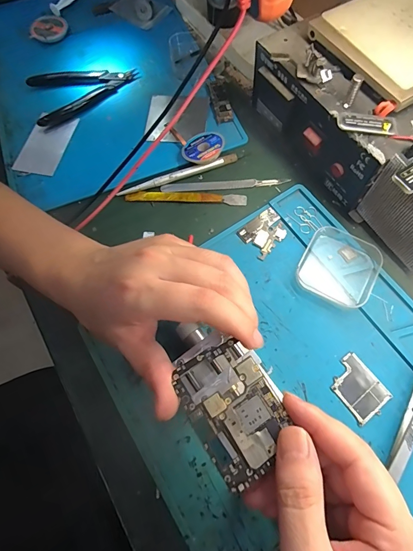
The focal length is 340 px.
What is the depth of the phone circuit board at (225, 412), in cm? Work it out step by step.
Edges: (196, 345), (269, 471)
Physical span ≈ 8.2 cm
Span in the image = √((269 − 196)² + (471 − 345)²) = 146 px
Distance = focal length × physical span / span in the image = 340 × 8.2 / 146 = 19.1 cm
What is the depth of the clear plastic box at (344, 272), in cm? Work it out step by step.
Edges: (304, 252), (374, 286)
Physical span ≈ 7.0 cm
Span in the image = √((374 − 304)² + (286 − 252)²) = 78 px
Distance = focal length × physical span / span in the image = 340 × 7.0 / 78 = 30.5 cm
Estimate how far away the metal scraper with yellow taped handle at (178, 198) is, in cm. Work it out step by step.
Edges: (126, 196), (247, 200)
Physical span ≈ 12.3 cm
Span in the image = √((247 − 126)² + (200 − 196)²) = 121 px
Distance = focal length × physical span / span in the image = 340 × 12.3 / 121 = 34.6 cm
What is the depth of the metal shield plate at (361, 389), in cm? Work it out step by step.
Edges: (341, 359), (383, 405)
Physical span ≈ 5.0 cm
Span in the image = √((383 − 341)² + (405 − 359)²) = 62 px
Distance = focal length × physical span / span in the image = 340 × 5.0 / 62 = 27.4 cm
